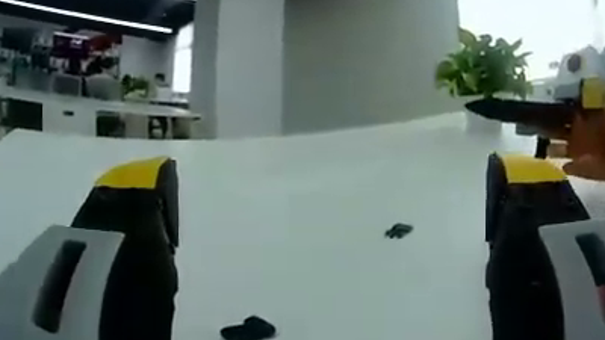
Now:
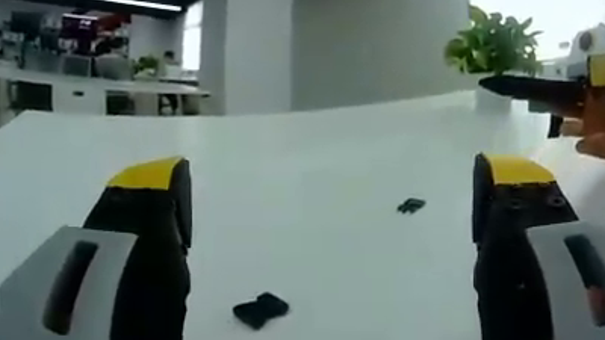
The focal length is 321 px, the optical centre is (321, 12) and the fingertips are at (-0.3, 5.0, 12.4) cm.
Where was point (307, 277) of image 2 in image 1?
[297, 297]
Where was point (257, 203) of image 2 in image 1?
[247, 225]
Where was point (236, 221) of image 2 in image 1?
[226, 243]
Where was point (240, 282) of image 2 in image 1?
[229, 304]
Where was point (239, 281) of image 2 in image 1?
[228, 303]
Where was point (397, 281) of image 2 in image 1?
[385, 303]
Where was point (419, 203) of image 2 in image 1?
[407, 228]
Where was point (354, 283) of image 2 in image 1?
[343, 304]
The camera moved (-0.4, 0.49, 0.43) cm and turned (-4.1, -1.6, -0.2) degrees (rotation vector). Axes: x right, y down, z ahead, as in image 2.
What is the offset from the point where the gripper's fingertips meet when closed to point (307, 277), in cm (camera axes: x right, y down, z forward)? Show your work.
Match in image 1: (297, 297)
Lens distortion: too large to triangulate
Depth by eye ≈ 15.9 cm
Right of the camera ≈ -0.9 cm
Down from the camera ≈ 17.6 cm
Offset = (right, down, depth) - fingertips = (-0.9, 17.6, 15.9) - (-0.3, 5.0, 12.4) = (-0.6, 12.6, 3.5) cm
Between the fingers? no
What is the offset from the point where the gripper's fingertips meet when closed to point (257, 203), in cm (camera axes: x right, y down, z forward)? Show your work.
Match in image 1: (247, 225)
Lens distortion: too large to triangulate
Depth by eye ≈ 29.5 cm
Right of the camera ≈ -6.8 cm
Down from the camera ≈ 20.5 cm
Offset = (right, down, depth) - fingertips = (-6.8, 20.5, 29.5) - (-0.3, 5.0, 12.4) = (-6.5, 15.5, 17.1) cm
Between the fingers? no
